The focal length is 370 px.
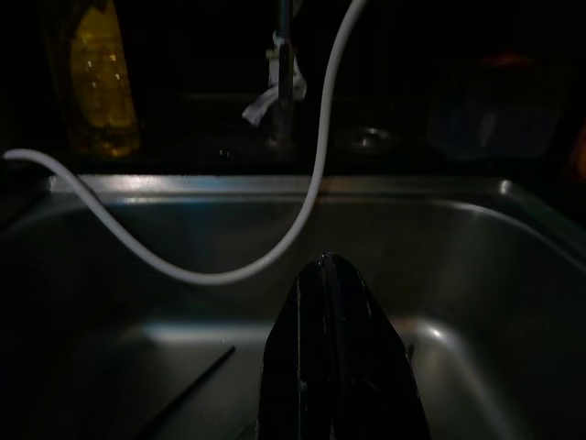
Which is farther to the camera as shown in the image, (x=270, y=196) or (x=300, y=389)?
(x=270, y=196)

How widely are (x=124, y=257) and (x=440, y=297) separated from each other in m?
0.372

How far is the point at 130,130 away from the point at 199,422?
0.324 meters

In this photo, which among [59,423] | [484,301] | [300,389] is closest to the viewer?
[300,389]

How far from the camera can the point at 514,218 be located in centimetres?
39.1

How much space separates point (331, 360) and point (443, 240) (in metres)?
0.394

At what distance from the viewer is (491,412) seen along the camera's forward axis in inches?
15.14

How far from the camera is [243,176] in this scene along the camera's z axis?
412 millimetres

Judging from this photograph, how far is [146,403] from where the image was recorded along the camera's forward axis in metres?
0.396

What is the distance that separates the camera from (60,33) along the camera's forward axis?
1.252 ft

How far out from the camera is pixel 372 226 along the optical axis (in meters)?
0.421

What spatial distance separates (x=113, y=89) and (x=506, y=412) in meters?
0.533

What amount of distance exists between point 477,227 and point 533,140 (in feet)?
0.422

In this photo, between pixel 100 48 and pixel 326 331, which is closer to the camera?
pixel 326 331

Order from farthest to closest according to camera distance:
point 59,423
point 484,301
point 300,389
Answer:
point 484,301, point 59,423, point 300,389

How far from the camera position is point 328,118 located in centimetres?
37.9

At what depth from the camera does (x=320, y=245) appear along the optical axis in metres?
0.426

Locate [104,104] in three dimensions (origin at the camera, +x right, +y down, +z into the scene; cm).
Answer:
(-20.4, -11.9, 40.8)

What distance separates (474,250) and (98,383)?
0.439 m

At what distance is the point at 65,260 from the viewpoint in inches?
14.70

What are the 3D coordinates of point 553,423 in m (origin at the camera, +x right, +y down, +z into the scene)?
(0.239, 0.192, 0.335)

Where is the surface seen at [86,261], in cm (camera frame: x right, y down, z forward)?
(-21.4, 5.1, 38.8)

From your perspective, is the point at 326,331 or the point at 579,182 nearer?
the point at 326,331
